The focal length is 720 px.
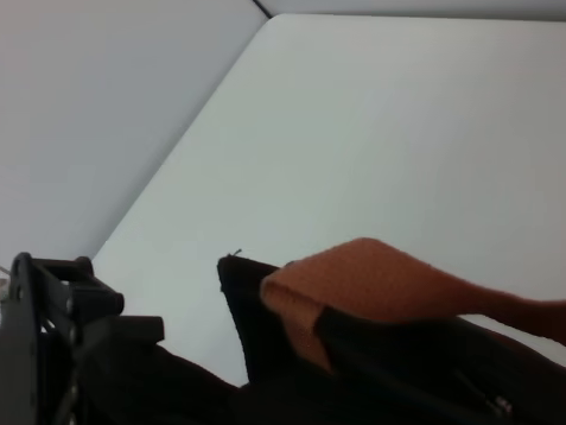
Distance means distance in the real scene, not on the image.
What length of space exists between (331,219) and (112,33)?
1.110 feet

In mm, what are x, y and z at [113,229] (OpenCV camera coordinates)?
(-190, 19, 802)

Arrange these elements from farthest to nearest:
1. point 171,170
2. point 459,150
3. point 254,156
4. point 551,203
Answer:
point 171,170, point 254,156, point 459,150, point 551,203

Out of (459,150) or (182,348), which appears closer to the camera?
(459,150)

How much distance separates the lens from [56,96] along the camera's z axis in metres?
0.728

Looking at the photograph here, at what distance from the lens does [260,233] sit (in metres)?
0.615

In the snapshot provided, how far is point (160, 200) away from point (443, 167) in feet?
1.130

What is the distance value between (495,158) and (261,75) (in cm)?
34.0

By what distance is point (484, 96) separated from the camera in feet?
1.742

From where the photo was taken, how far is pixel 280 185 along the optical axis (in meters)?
0.633

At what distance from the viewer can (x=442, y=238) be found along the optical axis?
48.1 cm

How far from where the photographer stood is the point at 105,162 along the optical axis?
77.6 cm

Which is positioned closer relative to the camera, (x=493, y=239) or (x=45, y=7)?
(x=493, y=239)

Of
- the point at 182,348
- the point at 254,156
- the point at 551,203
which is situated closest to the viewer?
the point at 551,203

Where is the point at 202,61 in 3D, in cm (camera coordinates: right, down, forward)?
(-9.1, -17.0, 81.0)

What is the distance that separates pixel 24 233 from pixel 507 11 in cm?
50.9

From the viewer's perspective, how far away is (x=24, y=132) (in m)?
0.719

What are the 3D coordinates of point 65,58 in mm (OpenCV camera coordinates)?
(-218, -154, 723)

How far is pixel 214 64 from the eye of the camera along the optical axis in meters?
0.819

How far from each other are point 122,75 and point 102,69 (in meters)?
0.023

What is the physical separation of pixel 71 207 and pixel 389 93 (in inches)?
14.46

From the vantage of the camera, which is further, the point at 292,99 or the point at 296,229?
the point at 292,99

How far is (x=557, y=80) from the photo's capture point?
1.625ft
